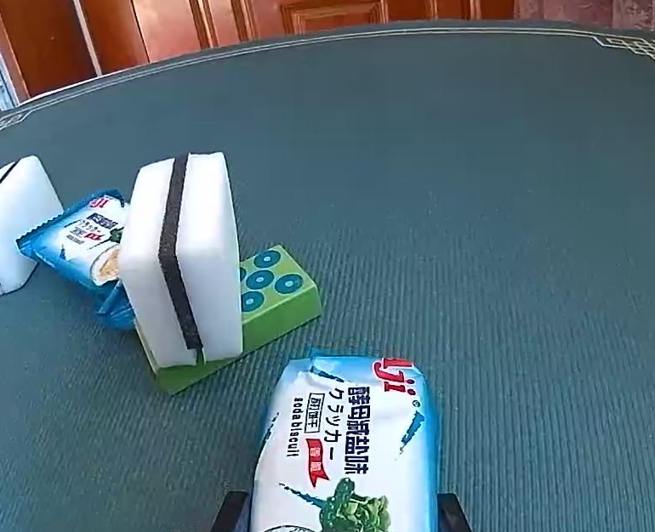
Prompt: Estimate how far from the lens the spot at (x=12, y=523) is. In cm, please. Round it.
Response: Its depth is about 13 centimeters.

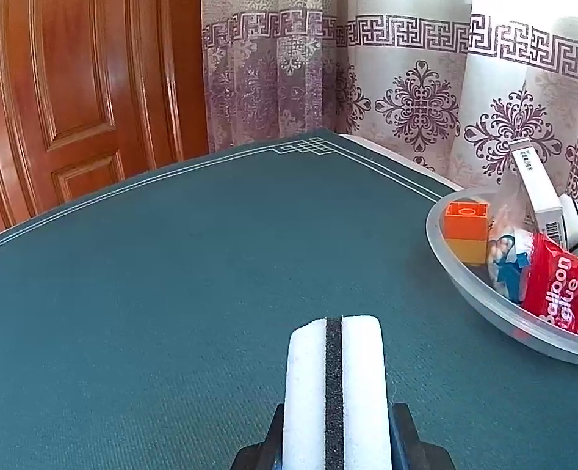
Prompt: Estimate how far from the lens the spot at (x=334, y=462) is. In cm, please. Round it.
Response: Its depth is about 8 centimeters.

